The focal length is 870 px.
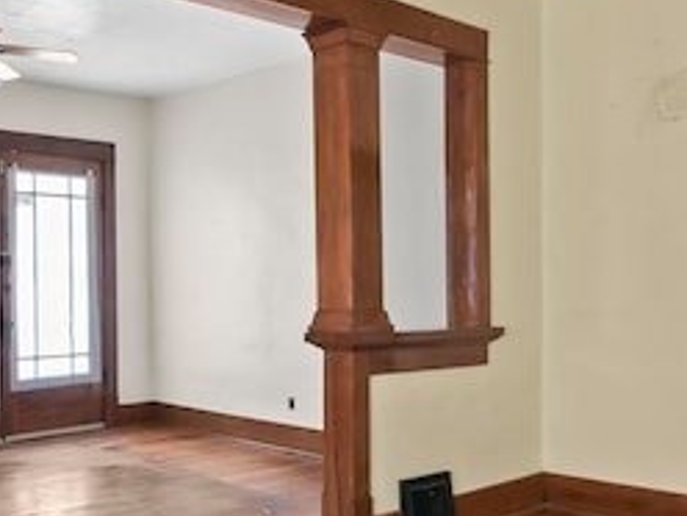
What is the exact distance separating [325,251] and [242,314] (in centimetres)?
303

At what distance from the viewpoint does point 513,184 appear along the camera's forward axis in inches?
186

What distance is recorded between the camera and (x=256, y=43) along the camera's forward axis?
5880 millimetres

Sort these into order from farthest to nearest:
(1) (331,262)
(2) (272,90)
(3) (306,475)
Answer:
(2) (272,90) > (3) (306,475) > (1) (331,262)

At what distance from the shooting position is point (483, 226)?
14.7ft

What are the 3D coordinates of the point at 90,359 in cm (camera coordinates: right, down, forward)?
(-218, 87, 720)

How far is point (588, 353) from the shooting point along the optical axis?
4.70 m

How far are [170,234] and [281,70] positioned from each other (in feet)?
6.03

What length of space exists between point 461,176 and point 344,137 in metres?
0.85

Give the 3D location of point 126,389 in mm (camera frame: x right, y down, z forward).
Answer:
(-1912, 1153, 7390)

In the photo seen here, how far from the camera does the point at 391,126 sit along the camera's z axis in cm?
582

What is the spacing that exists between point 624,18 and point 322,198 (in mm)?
1888

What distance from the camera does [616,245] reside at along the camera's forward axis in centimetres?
460

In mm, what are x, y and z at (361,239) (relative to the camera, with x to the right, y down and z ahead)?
(68, -76, 3882)

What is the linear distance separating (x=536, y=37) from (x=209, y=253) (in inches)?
130

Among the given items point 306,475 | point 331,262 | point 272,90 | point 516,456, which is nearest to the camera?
point 331,262

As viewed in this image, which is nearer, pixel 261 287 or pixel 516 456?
pixel 516 456

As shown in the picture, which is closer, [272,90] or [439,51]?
[439,51]

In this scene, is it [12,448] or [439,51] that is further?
[12,448]

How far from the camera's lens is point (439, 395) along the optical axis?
4210mm

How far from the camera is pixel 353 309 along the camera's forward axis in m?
3.83

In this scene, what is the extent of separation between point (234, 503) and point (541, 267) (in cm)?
213

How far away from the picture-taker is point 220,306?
7.01 meters
